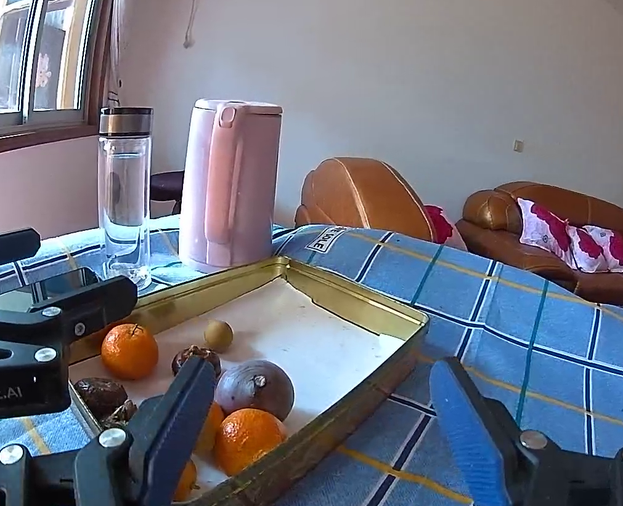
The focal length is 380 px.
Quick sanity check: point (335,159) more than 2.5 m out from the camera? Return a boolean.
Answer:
false
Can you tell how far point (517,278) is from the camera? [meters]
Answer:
0.43 m
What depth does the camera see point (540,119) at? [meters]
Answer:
2.48 m
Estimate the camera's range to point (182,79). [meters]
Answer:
2.24 m
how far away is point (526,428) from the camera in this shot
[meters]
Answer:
0.26 m
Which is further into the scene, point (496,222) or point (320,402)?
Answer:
point (496,222)
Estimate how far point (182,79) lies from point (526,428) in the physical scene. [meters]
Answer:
2.60 m
